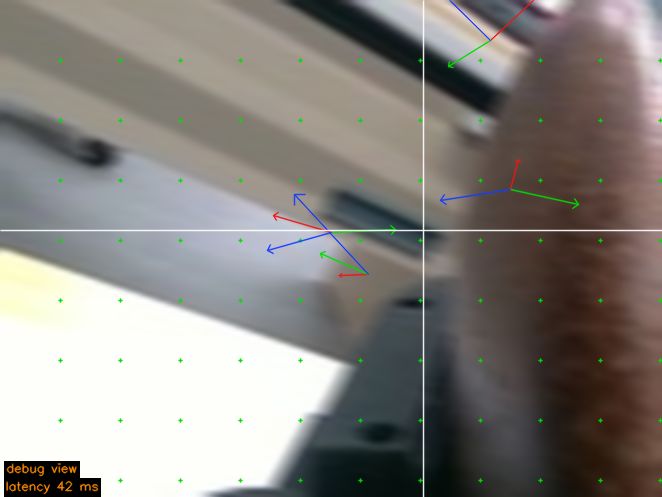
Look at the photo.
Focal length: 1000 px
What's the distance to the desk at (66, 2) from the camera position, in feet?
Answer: Approx. 4.8ft
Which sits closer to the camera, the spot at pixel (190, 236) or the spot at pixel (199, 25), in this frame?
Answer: The spot at pixel (199, 25)
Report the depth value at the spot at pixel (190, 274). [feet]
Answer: Approx. 6.9ft
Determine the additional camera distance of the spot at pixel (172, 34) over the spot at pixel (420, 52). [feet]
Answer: Approx. 0.9ft
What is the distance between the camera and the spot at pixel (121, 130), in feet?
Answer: Approx. 5.1ft
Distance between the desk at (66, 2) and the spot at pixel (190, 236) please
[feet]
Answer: Approx. 2.8ft
